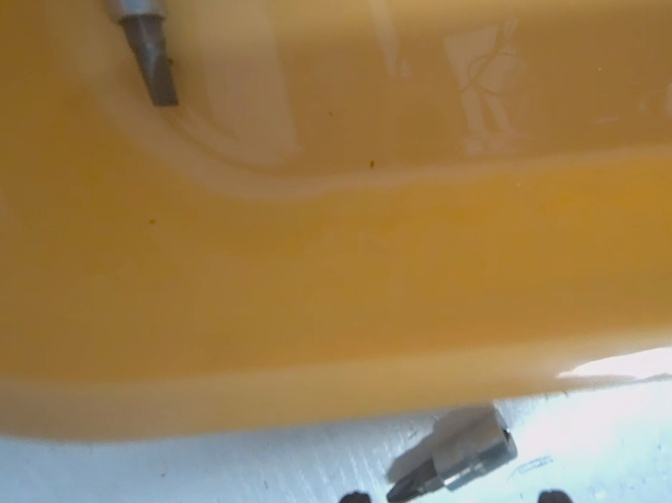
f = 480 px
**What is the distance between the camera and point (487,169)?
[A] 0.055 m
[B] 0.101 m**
B

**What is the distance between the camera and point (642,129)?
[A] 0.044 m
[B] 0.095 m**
B

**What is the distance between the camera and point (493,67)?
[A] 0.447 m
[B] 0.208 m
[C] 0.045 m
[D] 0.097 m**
D

